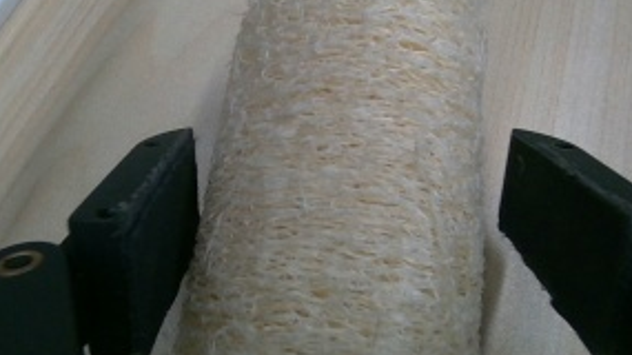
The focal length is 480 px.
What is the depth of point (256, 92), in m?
0.077
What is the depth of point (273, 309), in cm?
6.0
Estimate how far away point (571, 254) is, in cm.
7.4
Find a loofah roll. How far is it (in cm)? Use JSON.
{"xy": [333, 307], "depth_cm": 5.9}
